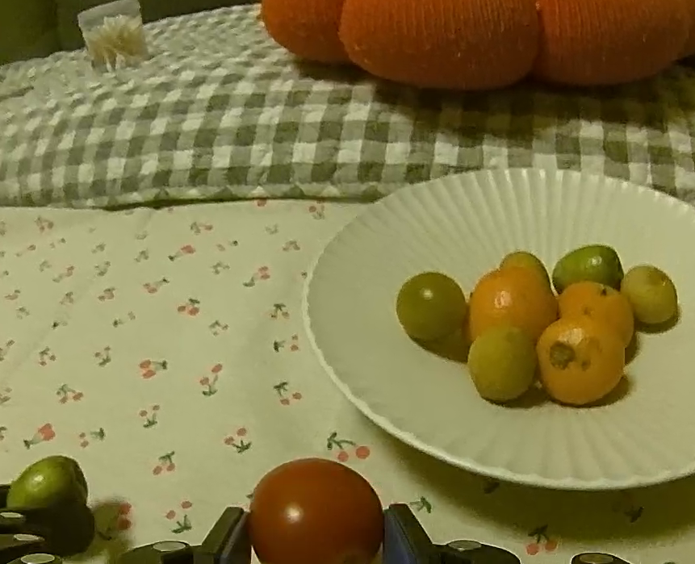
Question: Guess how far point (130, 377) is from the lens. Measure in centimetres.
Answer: Depth: 28.2cm.

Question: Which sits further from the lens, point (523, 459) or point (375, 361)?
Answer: Point (375, 361) is further away.

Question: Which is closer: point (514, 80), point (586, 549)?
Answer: Point (586, 549), by the look of it.

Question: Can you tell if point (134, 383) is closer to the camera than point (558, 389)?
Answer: no

